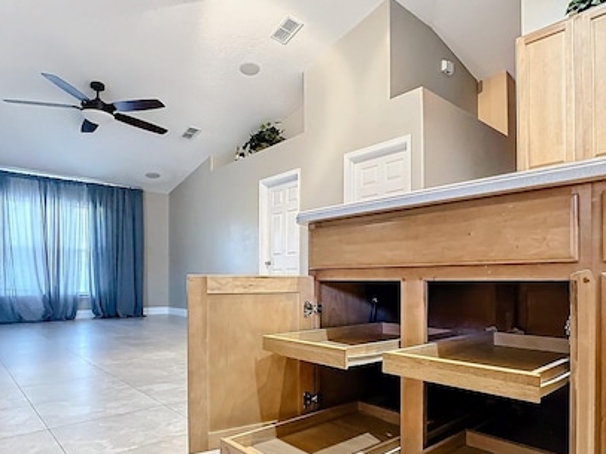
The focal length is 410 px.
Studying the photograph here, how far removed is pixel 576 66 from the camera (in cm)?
234

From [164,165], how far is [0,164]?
92.4 inches

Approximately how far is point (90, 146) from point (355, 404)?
6612 millimetres

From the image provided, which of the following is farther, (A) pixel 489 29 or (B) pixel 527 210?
(A) pixel 489 29

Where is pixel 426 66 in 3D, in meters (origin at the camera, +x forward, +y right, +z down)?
(4.18, 1.28, -1.60)

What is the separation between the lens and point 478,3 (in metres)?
3.84

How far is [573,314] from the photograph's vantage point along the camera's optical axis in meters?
0.69

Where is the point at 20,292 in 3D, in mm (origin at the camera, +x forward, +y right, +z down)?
(7525, -4624, 1160)

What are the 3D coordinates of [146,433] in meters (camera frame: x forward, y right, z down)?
(2.00, -0.74, 1.01)

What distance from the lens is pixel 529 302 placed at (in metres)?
1.41

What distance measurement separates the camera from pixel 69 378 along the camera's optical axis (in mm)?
3182

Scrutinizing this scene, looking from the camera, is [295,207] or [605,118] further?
[295,207]

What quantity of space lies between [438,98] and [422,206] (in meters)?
2.86

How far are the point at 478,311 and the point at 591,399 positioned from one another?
94 cm

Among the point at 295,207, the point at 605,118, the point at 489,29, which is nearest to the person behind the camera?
the point at 605,118

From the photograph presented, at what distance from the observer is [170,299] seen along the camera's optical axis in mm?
8788

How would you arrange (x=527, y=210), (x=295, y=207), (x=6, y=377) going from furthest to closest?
(x=295, y=207)
(x=6, y=377)
(x=527, y=210)

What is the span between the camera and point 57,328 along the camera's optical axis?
6.74 m

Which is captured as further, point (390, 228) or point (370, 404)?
point (370, 404)

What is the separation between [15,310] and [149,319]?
200cm

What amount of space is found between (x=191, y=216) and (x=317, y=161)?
3.98 m

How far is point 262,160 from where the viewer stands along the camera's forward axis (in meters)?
5.74

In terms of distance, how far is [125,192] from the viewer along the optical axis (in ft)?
28.0
